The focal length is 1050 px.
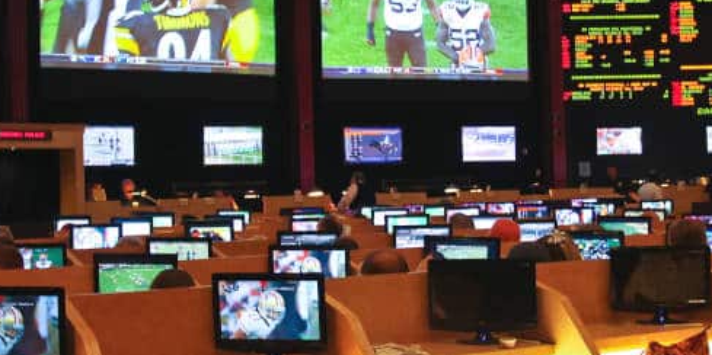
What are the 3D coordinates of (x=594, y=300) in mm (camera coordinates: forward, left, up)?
(5490, -1249, -644)

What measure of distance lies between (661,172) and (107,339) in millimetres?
19478

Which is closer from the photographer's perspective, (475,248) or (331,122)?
(475,248)

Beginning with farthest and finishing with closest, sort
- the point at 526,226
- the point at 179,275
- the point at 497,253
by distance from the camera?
1. the point at 526,226
2. the point at 497,253
3. the point at 179,275

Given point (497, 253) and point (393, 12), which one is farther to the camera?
point (393, 12)

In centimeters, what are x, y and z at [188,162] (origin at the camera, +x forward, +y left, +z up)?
(2002, 320, 29)

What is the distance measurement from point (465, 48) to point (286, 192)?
474cm

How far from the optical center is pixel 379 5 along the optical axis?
68.0 ft

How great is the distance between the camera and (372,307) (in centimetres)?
495

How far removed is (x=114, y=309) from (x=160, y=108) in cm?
1576

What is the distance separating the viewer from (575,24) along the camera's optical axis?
68.3 ft

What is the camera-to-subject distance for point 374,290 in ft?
16.3

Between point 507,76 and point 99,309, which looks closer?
point 99,309

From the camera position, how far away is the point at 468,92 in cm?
2174

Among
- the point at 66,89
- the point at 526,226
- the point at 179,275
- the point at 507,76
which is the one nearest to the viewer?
the point at 179,275

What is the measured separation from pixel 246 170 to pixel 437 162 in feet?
13.9

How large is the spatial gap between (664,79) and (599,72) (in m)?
1.33

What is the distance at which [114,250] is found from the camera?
744 cm

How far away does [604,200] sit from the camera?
1396 cm

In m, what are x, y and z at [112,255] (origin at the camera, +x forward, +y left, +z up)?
(6.30, 1.46, -0.47)

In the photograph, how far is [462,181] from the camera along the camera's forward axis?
21.8 m

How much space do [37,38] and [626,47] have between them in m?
11.2

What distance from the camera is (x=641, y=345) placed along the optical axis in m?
5.14
